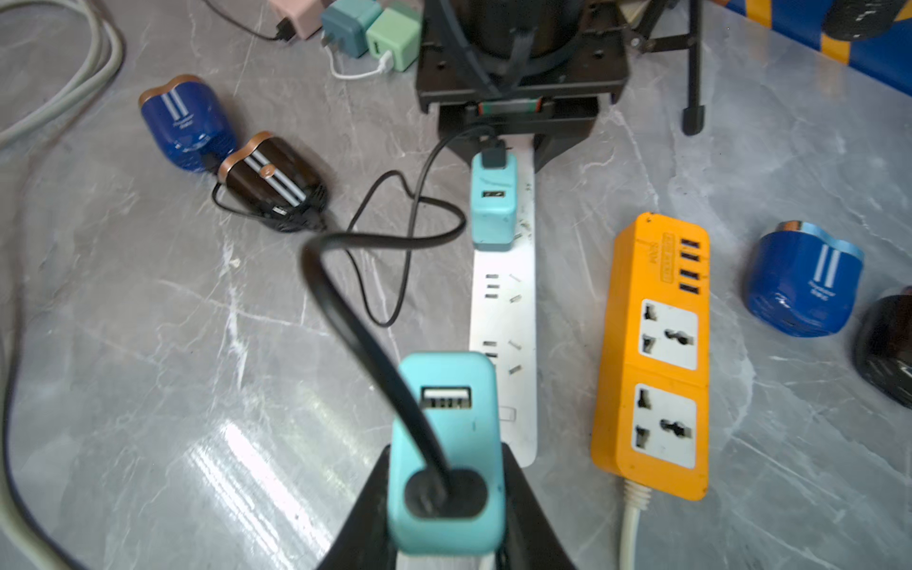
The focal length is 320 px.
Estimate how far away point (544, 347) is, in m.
0.220
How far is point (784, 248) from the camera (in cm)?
21.6
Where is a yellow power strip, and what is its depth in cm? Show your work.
Location: (650, 432)
Endpoints: (649, 487), (652, 213)
Apparent size = sqrt((652 - 649)^2 + (487 - 213)^2) = 274 px
Physical size: about 15.7 cm
Distance from the camera = focal length * physical size / apparent size = 320 * 15.7 / 274 = 18.3 cm
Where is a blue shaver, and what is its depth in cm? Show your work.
Location: (182, 111)
Endpoints: (167, 83), (212, 171)
Apparent size = sqrt((212 - 167)^2 + (171 - 83)^2) = 99 px
Physical size: about 8.0 cm
Distance from the camera = focal length * physical size / apparent size = 320 * 8.0 / 99 = 25.9 cm
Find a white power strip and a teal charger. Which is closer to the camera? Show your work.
White power strip: at (501, 331), depth: about 19.8 cm
Teal charger: at (495, 183), depth: about 17.7 cm
Depths: 17.7 < 19.8
Closer: teal charger
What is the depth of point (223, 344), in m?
0.220
